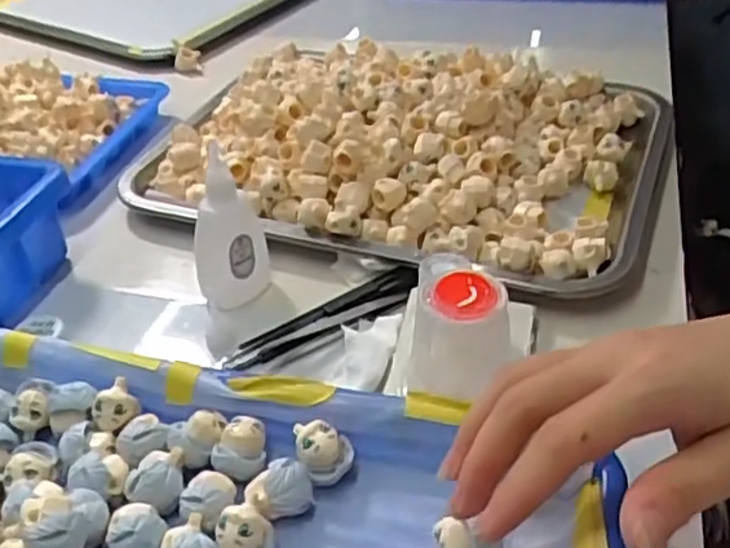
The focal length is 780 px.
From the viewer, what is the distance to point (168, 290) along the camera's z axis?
49.0cm

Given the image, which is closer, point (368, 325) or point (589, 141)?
point (368, 325)

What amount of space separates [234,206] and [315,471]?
162mm

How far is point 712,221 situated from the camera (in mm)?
862

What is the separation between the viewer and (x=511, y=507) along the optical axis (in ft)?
0.843

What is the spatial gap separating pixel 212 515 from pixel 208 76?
500 mm

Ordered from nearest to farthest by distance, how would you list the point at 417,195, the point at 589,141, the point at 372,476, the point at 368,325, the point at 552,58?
the point at 372,476 < the point at 368,325 < the point at 417,195 < the point at 589,141 < the point at 552,58

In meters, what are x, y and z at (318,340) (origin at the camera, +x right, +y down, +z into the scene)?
(-0.026, 0.036, 0.425)

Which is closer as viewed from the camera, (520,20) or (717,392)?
(717,392)

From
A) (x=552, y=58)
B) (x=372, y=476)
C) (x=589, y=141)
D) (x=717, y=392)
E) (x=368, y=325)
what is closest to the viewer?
(x=717, y=392)

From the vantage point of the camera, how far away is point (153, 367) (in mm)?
392

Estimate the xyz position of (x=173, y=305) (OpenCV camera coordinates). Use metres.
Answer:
(-0.120, 0.020, 0.485)

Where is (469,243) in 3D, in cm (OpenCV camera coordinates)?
(6.0, -1.8, 44.7)

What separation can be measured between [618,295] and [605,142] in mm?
148

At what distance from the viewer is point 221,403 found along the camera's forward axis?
36.9cm

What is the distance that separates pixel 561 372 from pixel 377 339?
0.509ft

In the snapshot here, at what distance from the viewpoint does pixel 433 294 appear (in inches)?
13.67

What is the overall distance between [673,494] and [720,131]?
81.1 centimetres

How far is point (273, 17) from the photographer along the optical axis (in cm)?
82.4

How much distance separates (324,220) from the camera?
480mm

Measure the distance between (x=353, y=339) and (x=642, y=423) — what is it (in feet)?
0.623

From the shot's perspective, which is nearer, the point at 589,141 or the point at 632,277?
the point at 632,277

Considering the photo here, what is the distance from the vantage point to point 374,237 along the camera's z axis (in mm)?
479
